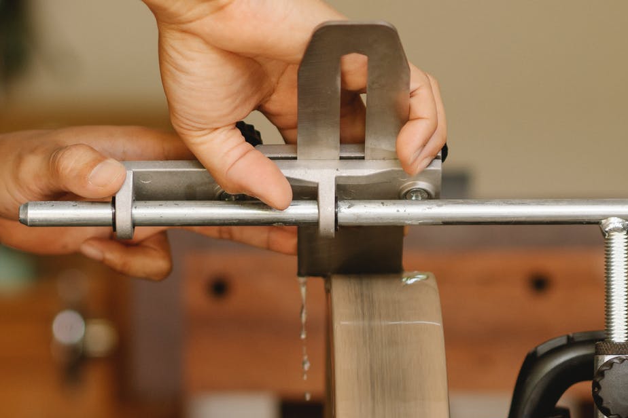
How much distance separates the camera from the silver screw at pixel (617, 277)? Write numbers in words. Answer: twenty inches
